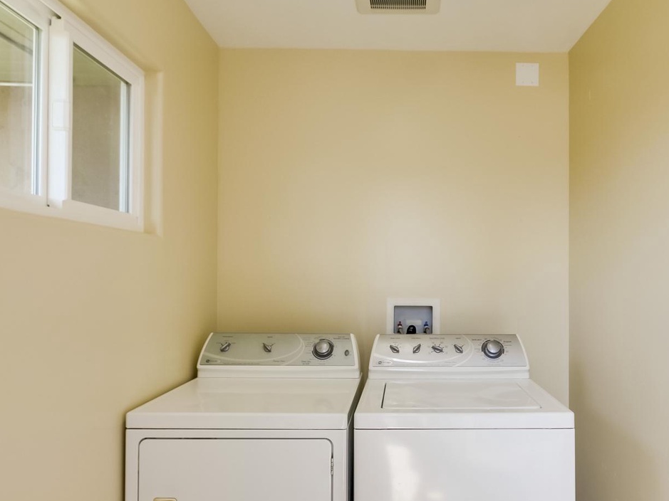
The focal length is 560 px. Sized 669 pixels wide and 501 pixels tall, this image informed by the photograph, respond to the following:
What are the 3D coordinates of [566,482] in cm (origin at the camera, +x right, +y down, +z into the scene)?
(69, 70, 158)

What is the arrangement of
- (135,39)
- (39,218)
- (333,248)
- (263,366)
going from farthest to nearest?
(333,248), (263,366), (135,39), (39,218)

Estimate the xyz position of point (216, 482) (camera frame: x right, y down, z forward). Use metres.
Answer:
(-0.34, 0.69, 1.74)

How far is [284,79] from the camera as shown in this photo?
2.85m

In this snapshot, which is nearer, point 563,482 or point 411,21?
point 563,482

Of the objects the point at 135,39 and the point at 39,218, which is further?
the point at 135,39

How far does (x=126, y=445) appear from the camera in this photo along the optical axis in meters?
1.81

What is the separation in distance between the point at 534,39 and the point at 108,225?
200cm

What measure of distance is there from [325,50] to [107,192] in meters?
1.37

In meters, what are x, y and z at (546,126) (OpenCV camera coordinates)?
(1.07, -0.63, 2.70)

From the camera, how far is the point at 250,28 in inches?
104

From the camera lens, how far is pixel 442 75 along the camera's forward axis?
2.76 meters

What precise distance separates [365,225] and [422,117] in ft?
2.00

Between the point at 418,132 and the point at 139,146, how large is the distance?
1.29 m

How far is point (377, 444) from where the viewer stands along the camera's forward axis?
1.67 meters

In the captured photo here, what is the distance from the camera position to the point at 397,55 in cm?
279

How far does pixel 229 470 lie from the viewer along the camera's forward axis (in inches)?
68.6

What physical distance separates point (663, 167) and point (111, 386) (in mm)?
1809

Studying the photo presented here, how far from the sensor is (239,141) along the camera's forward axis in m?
2.86

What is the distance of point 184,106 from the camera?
7.89 ft

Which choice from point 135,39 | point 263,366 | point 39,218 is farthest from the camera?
point 263,366

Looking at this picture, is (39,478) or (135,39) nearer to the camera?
(39,478)

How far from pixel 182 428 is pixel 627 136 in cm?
182
